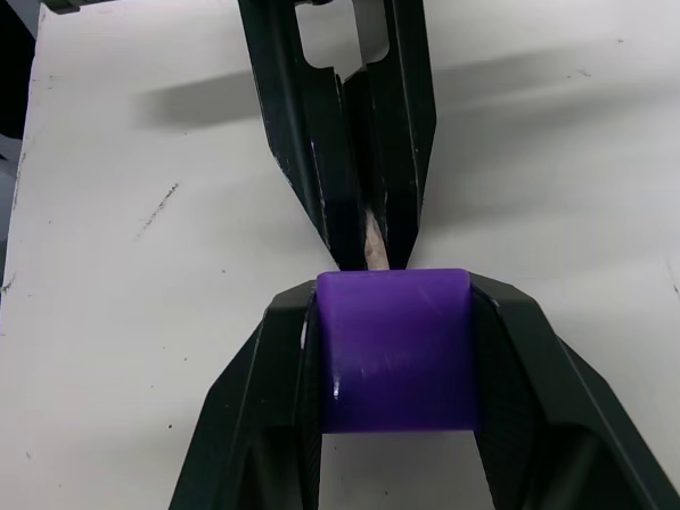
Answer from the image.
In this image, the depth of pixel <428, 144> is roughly 3.5 inches.
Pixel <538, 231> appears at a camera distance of 4.5 inches.
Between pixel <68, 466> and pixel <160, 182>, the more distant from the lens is pixel <160, 182>.
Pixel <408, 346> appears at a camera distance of 3.0 inches.
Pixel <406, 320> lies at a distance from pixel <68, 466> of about 3.4 inches.
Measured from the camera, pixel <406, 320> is 3.1 inches away.
